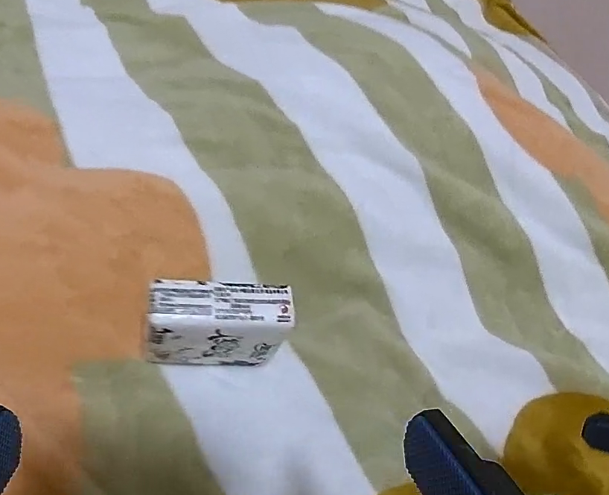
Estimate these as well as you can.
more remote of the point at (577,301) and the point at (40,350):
The point at (577,301)
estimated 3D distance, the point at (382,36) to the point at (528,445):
327 mm
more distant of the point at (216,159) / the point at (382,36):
The point at (382,36)
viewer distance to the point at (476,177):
307 mm
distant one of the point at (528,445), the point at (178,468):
The point at (528,445)
